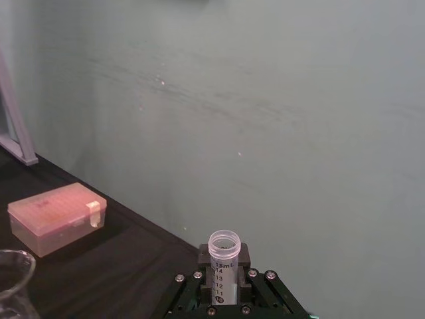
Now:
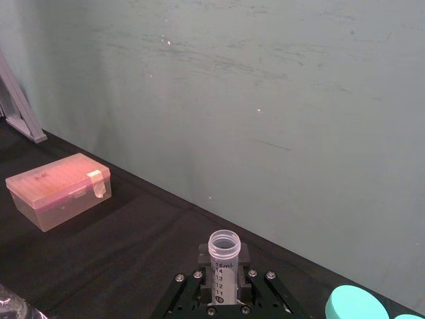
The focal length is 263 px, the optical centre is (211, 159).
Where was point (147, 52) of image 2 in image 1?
[141, 88]
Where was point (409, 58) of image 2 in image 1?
[363, 128]
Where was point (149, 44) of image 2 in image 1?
[144, 81]
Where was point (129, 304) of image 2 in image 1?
out of view
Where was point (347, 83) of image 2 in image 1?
[315, 140]
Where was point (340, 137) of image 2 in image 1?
[307, 184]
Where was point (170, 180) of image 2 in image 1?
[148, 208]
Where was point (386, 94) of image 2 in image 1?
[345, 153]
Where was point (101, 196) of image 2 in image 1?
[95, 225]
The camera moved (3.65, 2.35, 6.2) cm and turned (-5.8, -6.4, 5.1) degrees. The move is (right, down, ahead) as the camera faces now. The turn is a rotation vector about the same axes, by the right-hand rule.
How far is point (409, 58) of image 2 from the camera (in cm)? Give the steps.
Match in image 1: (363, 128)
Lens distortion: small
Corrected for the turn = (363, 128) rotated by (5.8, 6.4, -5.1) degrees = (404, 81)
Shift in y = 81 − 58 = 23 px
Pixels from centre = 81 − 159 = -78 px
Depth = (focal length × move down − pixels from centre × move ahead) / shift = (263 × 2.35 − (-78) × 6.2) / 23 = (618.05 − (-483.6)) / 23 = 1101.65 / 23 = 47.9 cm
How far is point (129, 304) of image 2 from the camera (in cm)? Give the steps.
Match in image 1: out of view, so can't triangulate
Depth ≈ 28.5 cm
